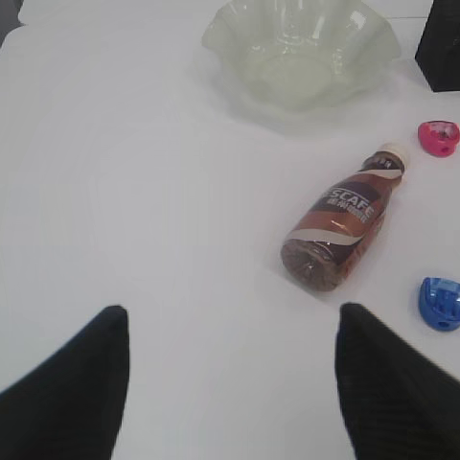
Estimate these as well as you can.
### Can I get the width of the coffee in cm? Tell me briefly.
5.4 centimetres

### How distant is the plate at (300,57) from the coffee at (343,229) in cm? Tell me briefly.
That's roughly 31.6 centimetres.

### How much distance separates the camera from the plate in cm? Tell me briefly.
Roughly 60.3 centimetres.

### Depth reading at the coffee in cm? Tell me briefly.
Roughly 36.7 centimetres.

